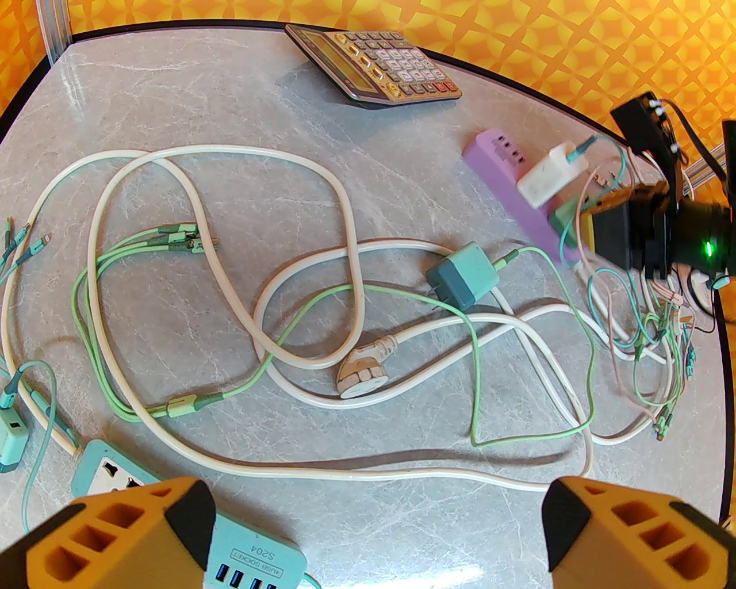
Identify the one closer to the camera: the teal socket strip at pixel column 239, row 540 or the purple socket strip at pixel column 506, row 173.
the teal socket strip
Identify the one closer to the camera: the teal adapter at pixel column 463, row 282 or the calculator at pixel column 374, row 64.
the teal adapter
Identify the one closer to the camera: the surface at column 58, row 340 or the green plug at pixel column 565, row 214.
the surface at column 58, row 340
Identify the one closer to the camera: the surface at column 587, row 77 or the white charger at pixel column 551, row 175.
the white charger at pixel column 551, row 175
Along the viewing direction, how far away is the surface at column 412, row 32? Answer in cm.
approximately 40.5 cm
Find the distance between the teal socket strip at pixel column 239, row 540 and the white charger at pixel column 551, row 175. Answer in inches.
approximately 15.0 in
